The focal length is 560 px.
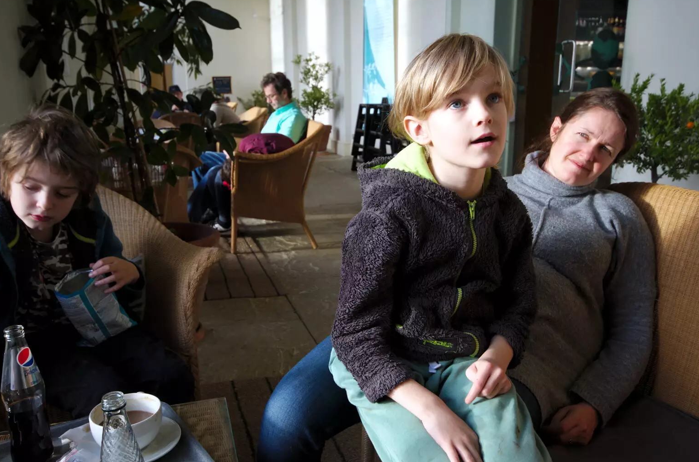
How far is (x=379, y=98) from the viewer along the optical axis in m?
7.34

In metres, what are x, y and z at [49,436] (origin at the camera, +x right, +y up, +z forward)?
(-0.50, -0.34, 0.92)

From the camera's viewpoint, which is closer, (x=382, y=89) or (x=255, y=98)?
(x=382, y=89)

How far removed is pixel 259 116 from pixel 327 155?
2973 millimetres

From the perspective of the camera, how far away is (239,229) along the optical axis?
4.32m

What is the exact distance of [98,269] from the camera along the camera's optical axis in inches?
51.5

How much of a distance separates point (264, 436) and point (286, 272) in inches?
88.6

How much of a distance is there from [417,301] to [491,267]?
0.53ft

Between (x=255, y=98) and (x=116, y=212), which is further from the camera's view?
(x=255, y=98)

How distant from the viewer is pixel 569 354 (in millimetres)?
1232

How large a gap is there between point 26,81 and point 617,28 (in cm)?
344

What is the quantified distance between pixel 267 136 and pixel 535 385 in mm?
2884

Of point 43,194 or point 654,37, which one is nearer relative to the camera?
point 43,194

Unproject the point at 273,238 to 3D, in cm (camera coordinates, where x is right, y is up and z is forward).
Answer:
(-56, -6, 409)

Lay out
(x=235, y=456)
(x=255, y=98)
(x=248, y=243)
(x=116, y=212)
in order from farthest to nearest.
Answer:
1. (x=255, y=98)
2. (x=248, y=243)
3. (x=116, y=212)
4. (x=235, y=456)

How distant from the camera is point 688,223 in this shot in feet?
4.01

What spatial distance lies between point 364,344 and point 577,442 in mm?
497

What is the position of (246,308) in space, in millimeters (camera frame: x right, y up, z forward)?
(-519, -390, 2808)

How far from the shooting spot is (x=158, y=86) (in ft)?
37.9

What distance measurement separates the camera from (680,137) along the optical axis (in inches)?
91.0

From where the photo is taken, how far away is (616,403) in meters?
1.15

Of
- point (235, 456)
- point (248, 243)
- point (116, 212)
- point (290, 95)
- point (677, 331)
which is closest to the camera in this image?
point (235, 456)

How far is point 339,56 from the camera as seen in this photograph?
868cm
